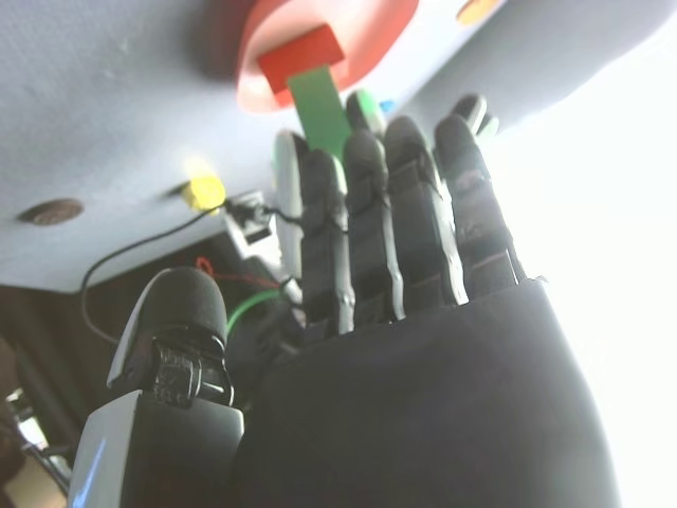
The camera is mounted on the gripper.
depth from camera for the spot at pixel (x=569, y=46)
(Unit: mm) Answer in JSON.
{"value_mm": 349}
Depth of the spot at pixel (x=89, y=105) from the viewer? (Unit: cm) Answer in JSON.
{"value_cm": 21.2}
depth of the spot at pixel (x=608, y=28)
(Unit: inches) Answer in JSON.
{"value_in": 12.6}
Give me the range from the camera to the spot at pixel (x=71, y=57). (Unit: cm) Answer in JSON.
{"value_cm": 17.3}
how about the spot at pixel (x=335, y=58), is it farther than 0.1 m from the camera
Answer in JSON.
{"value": true}
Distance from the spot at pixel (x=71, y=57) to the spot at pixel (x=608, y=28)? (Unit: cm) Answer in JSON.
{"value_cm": 42.5}
